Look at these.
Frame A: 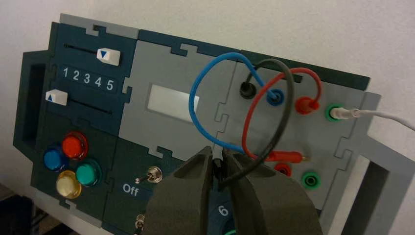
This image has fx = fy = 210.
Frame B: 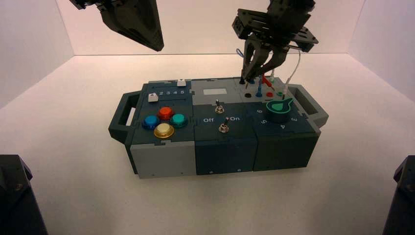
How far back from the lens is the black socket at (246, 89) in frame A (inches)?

Looks like 6.7 in.

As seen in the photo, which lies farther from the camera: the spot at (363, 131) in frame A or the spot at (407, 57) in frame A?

The spot at (407, 57) in frame A is more distant.

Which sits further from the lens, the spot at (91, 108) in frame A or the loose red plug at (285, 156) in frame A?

Looks like the spot at (91, 108) in frame A.

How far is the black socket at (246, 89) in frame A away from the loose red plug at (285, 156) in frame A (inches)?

About 2.4 in.

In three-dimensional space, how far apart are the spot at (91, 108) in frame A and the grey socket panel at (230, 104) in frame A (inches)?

My estimate is 5.7 in.

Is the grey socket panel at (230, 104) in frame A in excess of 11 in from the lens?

Nope.

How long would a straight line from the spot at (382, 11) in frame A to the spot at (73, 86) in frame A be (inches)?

~13.2 in

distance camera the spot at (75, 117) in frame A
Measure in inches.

I'd say 8.8 in.

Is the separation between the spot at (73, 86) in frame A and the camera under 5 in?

Nope.

